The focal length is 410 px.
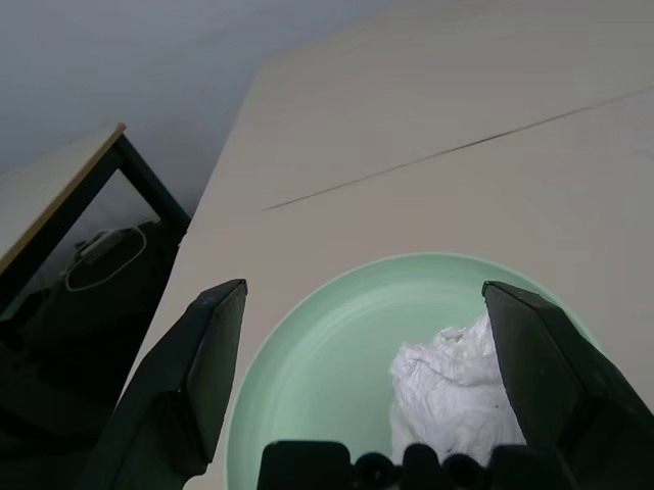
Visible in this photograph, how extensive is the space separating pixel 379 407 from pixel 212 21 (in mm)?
1340

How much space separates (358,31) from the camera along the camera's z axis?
0.816 meters

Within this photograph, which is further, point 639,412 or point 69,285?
point 69,285

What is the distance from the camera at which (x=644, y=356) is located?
19.7 cm

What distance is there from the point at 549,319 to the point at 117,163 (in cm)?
115.8

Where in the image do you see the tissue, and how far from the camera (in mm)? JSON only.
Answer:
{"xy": [455, 383], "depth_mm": 169}

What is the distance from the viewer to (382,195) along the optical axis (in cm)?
38.3

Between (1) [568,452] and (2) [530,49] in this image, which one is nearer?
(1) [568,452]

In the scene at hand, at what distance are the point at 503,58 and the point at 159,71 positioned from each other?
122.7 cm

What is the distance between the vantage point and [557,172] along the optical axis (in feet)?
1.015

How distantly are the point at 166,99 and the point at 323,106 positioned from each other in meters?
1.047

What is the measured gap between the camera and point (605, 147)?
0.307 metres

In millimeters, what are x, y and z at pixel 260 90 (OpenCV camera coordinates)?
(-141, -320, 812)

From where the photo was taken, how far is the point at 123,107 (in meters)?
1.445

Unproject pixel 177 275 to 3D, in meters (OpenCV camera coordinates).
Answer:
(-0.166, 0.031, 0.435)

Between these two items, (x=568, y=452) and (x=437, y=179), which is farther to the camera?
(x=437, y=179)

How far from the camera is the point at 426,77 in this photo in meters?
0.526

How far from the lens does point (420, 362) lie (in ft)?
0.584
